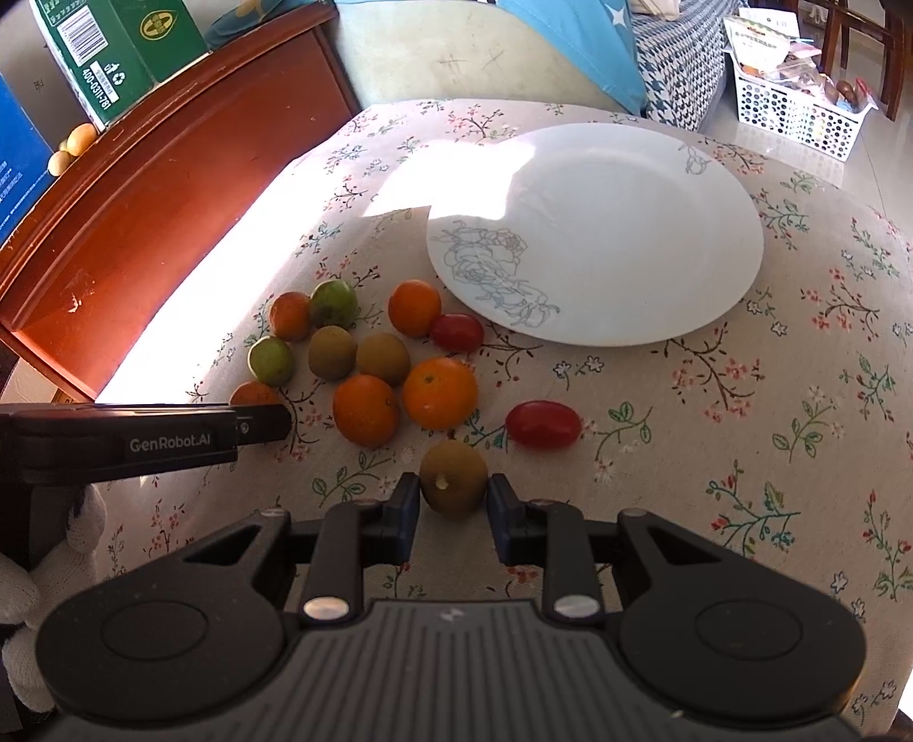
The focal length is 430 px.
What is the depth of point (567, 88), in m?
0.295
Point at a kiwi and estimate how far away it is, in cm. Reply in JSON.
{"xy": [453, 476], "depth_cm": 14.0}
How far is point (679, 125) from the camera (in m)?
0.361
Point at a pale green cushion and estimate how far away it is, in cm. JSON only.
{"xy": [456, 51], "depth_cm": 31.5}
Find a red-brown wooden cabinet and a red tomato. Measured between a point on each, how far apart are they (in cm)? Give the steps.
Red-brown wooden cabinet: pixel (142, 217), depth ≈ 29.1 cm
Red tomato: pixel (456, 333), depth ≈ 20.6 cm
Difference in the image plane ≈ 31.1 cm
Depth difference = 29.1 - 20.6 = 8.5 cm
Distance = sqrt(difference in the image plane^2 + depth difference^2) = sqrt(31.1^2 + 8.5^2) = 32.2 cm
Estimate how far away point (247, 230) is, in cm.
35.5
